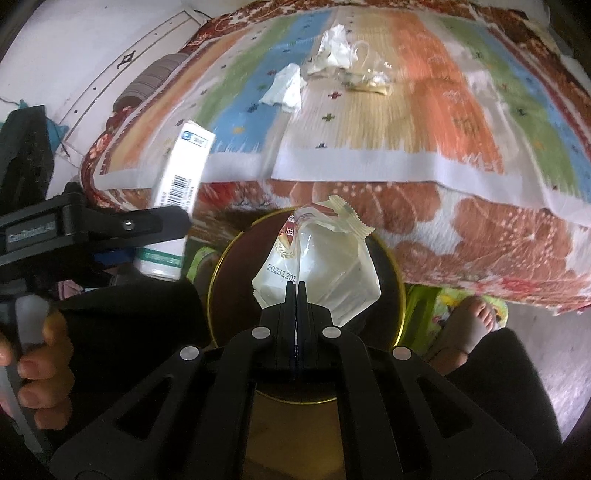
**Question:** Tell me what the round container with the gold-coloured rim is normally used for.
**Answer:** It is normally used for holding things, such as rubbish.

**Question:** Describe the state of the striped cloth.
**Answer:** It is spread out flat with a few small items lying on it.

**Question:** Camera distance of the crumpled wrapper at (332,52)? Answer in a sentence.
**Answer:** The distance between the lens and the crumpled wrapper at (332,52) is 10.6 inches.

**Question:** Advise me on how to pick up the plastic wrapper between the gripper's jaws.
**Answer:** Pinch it gently by a crumpled edge.

